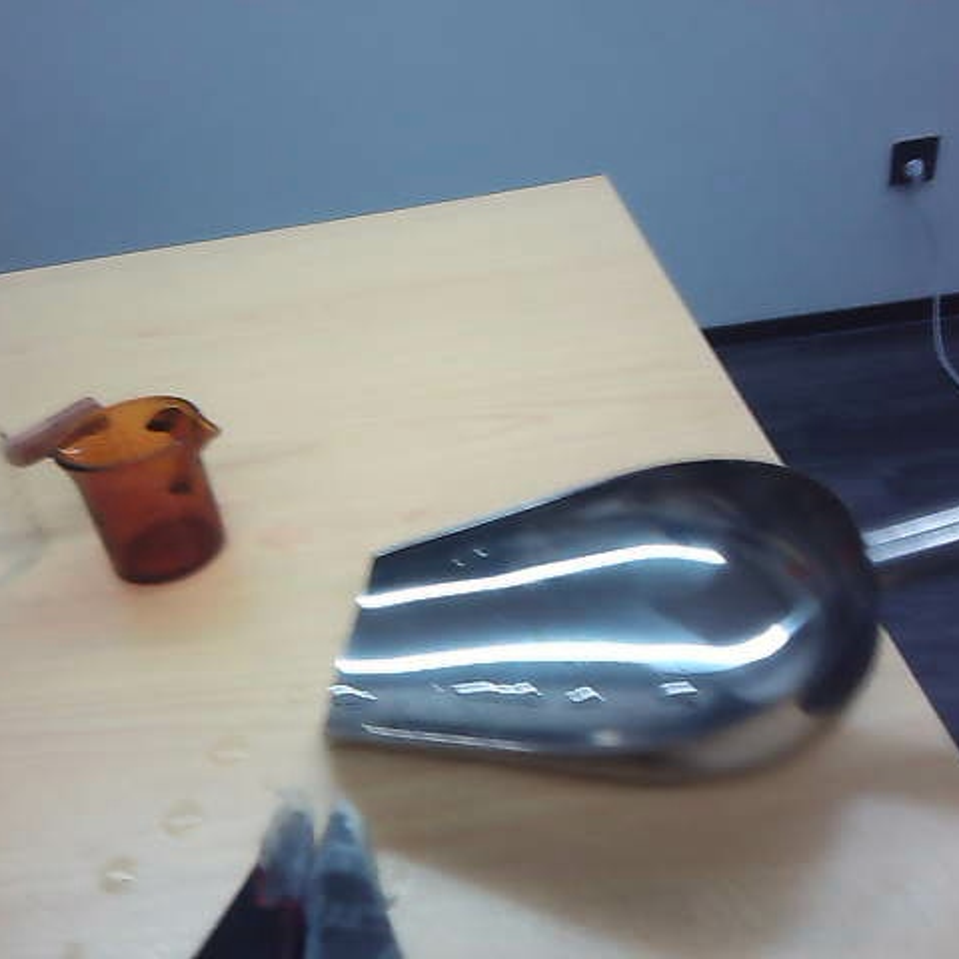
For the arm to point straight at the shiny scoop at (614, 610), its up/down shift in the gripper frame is 108 mm down.
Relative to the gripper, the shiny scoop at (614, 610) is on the right.
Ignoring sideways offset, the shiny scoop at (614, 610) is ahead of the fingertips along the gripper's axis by 166 mm.
